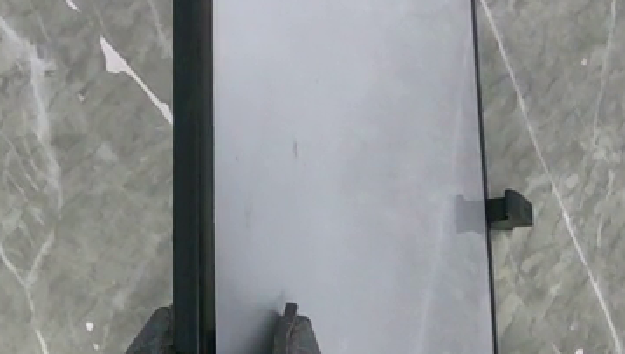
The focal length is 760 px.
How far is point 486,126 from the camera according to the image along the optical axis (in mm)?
436

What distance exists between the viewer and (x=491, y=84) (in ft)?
1.452

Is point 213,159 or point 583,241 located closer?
point 213,159

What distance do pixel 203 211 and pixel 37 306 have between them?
0.265 metres

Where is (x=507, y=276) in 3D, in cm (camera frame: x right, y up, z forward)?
(10.6, -5.5, 41.9)

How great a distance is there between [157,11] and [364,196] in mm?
244

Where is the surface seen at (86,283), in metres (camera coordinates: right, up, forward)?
(-0.112, -0.052, 0.362)

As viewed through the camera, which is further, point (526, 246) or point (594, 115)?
point (594, 115)

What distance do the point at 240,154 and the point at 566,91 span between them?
14.12 inches

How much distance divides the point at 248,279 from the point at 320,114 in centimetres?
5.7

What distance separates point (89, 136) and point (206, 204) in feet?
0.901

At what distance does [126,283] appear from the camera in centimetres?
36.7

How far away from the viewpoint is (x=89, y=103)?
0.383 m

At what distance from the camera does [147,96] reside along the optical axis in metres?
0.391

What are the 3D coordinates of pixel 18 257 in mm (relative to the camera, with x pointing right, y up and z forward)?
(-143, -39, 357)

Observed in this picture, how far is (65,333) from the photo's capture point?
1.163 feet

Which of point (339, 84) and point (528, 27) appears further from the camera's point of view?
point (528, 27)

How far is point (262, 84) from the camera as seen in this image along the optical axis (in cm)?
14.9

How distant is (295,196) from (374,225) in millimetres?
50

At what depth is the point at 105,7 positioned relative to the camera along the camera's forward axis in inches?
15.62

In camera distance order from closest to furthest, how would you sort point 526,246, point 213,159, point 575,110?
point 213,159 < point 526,246 < point 575,110

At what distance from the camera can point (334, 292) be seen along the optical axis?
17.1 centimetres

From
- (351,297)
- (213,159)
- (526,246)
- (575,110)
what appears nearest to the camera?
(213,159)
